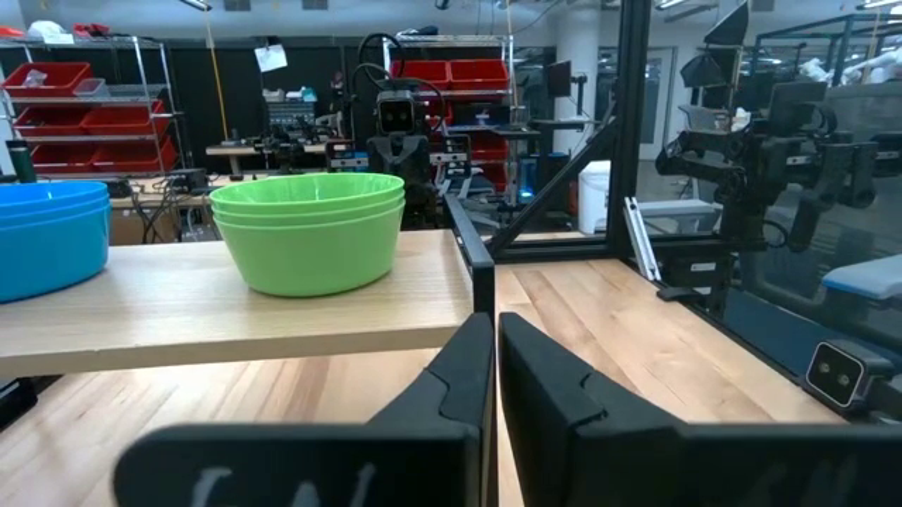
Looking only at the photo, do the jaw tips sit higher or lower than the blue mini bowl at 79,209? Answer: lower
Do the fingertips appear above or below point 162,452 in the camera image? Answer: above
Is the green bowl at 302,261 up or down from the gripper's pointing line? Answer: down
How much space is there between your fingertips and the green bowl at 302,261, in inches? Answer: 6.7 inches
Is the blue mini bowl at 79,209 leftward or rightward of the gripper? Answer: left
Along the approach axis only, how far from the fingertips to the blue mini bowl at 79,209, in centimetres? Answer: 18.1 centimetres
